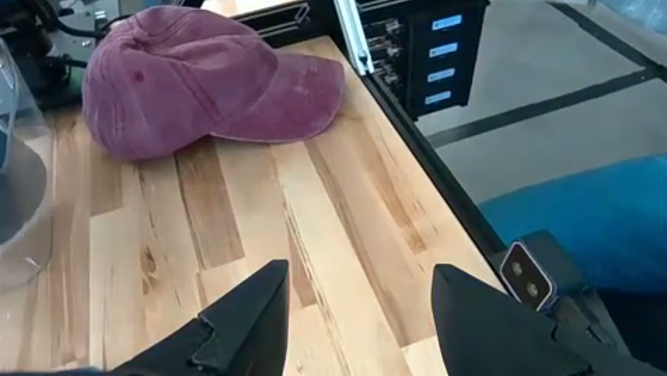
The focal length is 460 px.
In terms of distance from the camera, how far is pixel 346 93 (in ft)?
1.736

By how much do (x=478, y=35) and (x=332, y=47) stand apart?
0.234 metres

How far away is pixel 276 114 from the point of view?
472 mm

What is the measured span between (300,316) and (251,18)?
0.443 meters

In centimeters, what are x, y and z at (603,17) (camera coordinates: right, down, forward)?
(124.7, -78.6, 212.2)

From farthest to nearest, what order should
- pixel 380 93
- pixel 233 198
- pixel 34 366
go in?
pixel 380 93 > pixel 233 198 > pixel 34 366

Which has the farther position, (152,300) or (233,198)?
(233,198)

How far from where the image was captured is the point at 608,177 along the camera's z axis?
2.169ft

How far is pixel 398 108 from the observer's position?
50.3cm

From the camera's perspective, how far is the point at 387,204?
1.353 feet

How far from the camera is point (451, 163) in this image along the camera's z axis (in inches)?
60.79

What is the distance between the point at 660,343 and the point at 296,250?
0.557m

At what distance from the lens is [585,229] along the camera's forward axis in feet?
2.081

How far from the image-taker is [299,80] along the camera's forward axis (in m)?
0.481

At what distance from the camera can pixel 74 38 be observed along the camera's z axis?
578 mm

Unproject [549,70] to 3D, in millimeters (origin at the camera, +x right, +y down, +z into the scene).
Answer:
(884, -477, 1870)

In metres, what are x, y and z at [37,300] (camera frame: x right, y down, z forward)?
(-0.249, 0.095, 0.372)

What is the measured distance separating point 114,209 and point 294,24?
1.105 ft

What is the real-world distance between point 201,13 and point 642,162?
2.096ft

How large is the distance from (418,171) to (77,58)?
43.4cm

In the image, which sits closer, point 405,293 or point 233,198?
point 405,293

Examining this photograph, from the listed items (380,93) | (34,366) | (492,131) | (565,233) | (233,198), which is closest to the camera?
(34,366)
